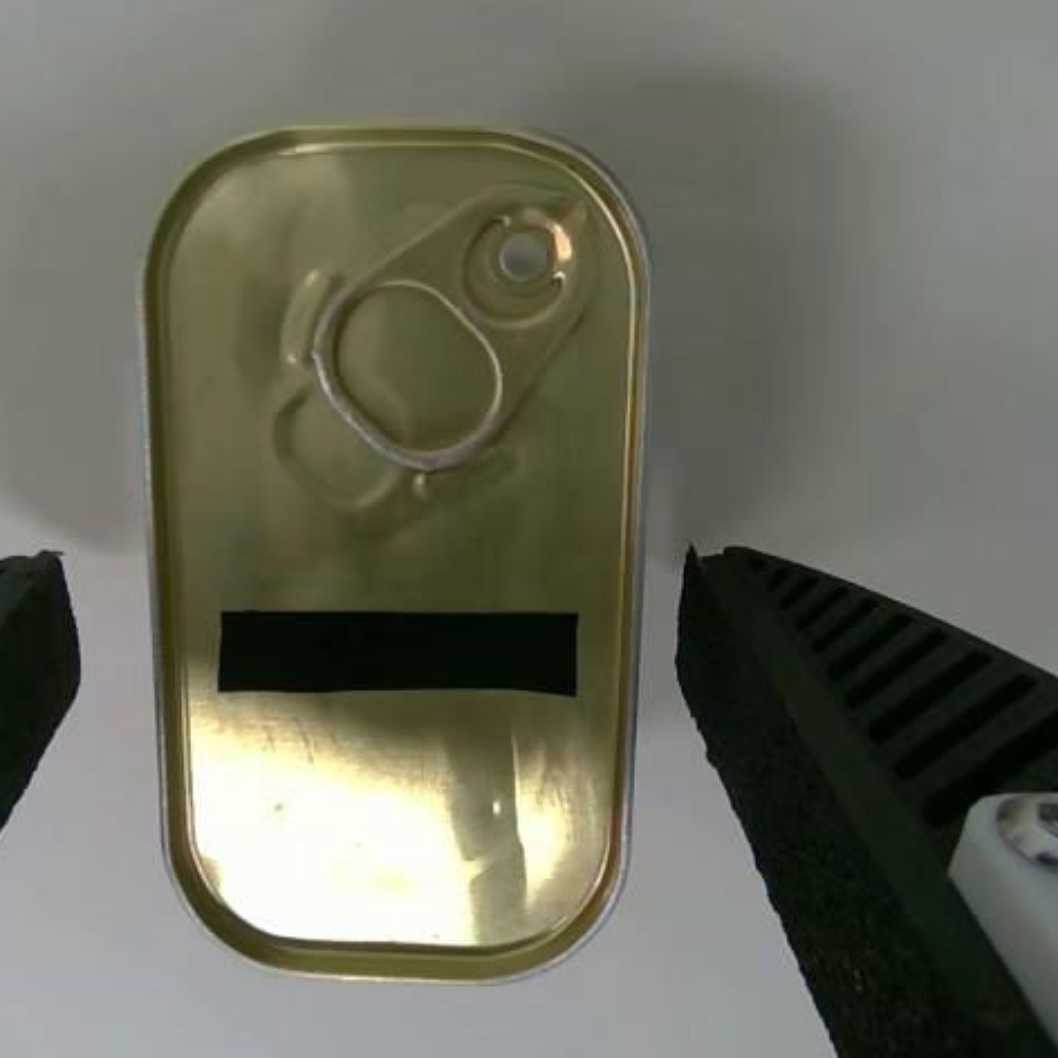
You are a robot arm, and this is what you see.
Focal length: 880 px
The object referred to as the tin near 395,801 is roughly 10.9 cm long.
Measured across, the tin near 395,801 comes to 6.1 cm.
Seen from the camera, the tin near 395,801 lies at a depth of 11.4 cm.
